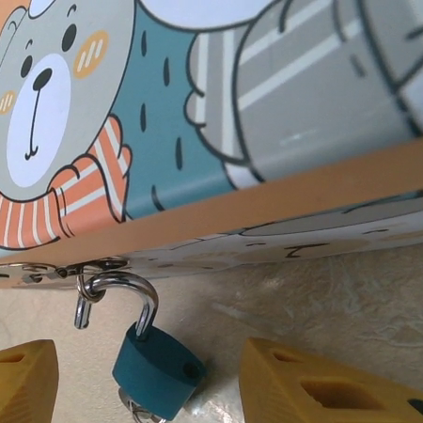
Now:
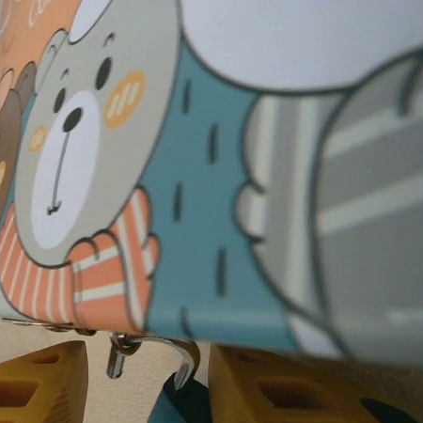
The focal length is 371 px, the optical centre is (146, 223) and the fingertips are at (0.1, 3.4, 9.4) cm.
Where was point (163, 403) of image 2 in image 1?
[126, 350]
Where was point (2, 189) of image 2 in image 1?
out of view
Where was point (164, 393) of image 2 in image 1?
[127, 339]
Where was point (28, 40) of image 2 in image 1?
out of view
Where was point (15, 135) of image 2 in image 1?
out of view
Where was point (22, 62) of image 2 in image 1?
out of view
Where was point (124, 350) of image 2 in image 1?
[91, 297]
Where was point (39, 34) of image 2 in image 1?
out of view
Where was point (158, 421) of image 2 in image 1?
[122, 367]
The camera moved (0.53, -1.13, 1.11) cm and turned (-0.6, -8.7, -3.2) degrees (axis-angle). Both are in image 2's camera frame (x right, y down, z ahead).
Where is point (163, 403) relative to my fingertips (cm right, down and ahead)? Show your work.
Match in image 1: (126, 350)
Lens distortion: small
Without the rotation = (126, 350) rotated by (0.6, 8.7, 3.2) degrees = (175, 346)
Parallax in y = 346 - 403 = -57 px
Pixels from centre = 346 - 223 = 123 px
Depth = (focal length * move down - pixels from centre * move ahead) / parallax = (371 * (-1.13) - 123 * 1.11) / (-57) = (-419.23 - 136.53) / (-57) = -555.76 / (-57) = 9.8 cm
Right of the camera = (x - centre x) * depth / focal length = (163 - 146) * 9.8 / 371 = 0.4 cm
Down from the camera = (y - centre y) * depth / focal length = (403 - 223) * 9.8 / 371 = 4.8 cm
From the fingertips = (right, down, depth) - fingertips = (0.4, 4.8, 9.8) - (0.1, 3.4, 9.4) = (0.3, 1.4, 0.4) cm
Between the fingers? maybe
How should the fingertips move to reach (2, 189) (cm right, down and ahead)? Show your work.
Match in image 1: out of view, so can't triangulate
Depth by eye ~ 7.4 cm
Right of the camera = (x - centre x) * depth / focal length = (2 - 146) * 7.4 / 371 = -2.9 cm
Down from the camera = (y - centre y) * depth / focal length = (189 - 223) * 7.4 / 371 = -0.7 cm
From the fingertips = (right, down, depth) - fingertips = (-2.9, -0.7, 7.4) - (0.1, 3.4, 9.4) = (-3.0, -4.1, -2.0) cm
Between the fingers? no
